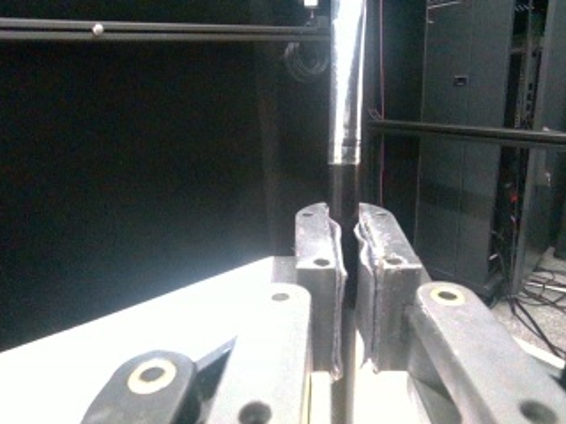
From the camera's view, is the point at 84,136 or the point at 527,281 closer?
the point at 84,136

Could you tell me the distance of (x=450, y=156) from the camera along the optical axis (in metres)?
1.408

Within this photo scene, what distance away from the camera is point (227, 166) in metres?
1.187

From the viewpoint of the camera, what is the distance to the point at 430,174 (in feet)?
4.871

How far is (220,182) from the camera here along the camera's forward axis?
1187 millimetres

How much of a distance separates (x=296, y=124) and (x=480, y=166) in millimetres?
677

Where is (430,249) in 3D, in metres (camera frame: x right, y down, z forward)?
(0.625, 0.161, 1.583)

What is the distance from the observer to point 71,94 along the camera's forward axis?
2.982ft

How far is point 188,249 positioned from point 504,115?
111.2cm

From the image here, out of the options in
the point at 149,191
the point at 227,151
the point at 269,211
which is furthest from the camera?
the point at 269,211

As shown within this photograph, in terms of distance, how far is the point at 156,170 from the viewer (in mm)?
1065

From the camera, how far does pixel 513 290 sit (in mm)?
1495

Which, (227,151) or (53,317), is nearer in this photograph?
(53,317)

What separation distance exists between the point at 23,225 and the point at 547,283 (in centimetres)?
192.9

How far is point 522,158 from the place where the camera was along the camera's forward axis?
49.72 inches

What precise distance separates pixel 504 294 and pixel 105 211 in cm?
151.5

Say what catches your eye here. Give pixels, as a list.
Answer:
- rod (345, 133)

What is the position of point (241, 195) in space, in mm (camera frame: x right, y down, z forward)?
(-130, -54, 1239)
